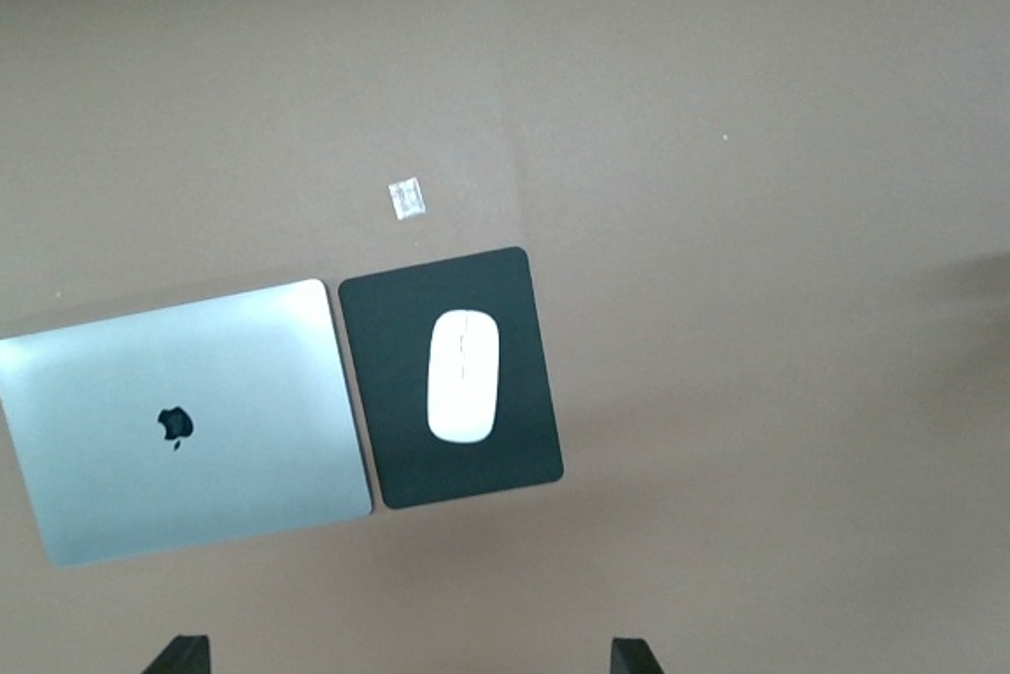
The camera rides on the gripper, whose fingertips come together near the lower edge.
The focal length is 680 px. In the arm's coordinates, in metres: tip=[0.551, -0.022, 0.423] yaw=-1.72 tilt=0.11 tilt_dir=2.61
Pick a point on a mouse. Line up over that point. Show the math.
Mouse: at (464, 373)
Spot straight below the gripper: (463, 376)
Offset right in the picture ≈ 0.001 m
Offset up in the picture ≈ 0.002 m
Picture right, in the arm's axes = (cos(yaw), sin(yaw)) = (cos(-1.72), sin(-1.72)) = (-0.149, -0.989)
Picture up, in the arm's axes = (-sin(yaw), cos(yaw)) = (0.989, -0.149)
Move = offset right × picture right + offset up × picture up = 0.001 × (-0.149, -0.989) + 0.002 × (0.989, -0.149) = (0.002, -0.001) m
Goal = tip + move = (0.551, -0.022) + (0.002, -0.001) = (0.553, -0.023) m
Length of the move = √(0.002² + (-0.001)²) = 0.002 m
Lined up before moving (within 0.02 m)? 0.002 < 0.02, so yes
